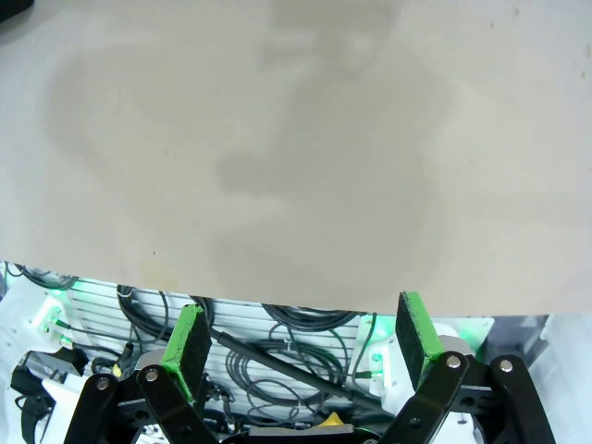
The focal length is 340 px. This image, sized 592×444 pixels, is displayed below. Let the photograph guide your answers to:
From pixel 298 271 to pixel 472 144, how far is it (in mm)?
186

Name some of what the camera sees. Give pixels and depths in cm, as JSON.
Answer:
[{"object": "table", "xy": [296, 139], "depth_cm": 24.2}]

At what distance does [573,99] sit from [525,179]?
0.086 m

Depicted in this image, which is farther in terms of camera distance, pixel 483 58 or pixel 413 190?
pixel 413 190

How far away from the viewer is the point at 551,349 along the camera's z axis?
1.360 metres

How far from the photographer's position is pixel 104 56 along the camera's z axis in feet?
0.704

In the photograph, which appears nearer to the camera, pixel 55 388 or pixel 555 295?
pixel 555 295

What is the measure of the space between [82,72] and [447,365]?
31.4cm

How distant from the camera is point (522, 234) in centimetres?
26.3

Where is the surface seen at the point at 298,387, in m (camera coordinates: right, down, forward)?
(0.003, 0.327, 0.651)

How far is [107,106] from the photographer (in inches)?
9.36

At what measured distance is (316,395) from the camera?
26.03 inches

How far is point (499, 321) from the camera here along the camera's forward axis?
1.540 m

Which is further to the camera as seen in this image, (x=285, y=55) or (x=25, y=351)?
(x=25, y=351)

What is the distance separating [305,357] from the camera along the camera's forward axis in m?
0.594

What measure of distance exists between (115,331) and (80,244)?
39.6cm

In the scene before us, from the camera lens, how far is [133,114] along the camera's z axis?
24.0cm

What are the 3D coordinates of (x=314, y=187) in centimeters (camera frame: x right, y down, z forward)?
(1.4, -3.4, 26.2)
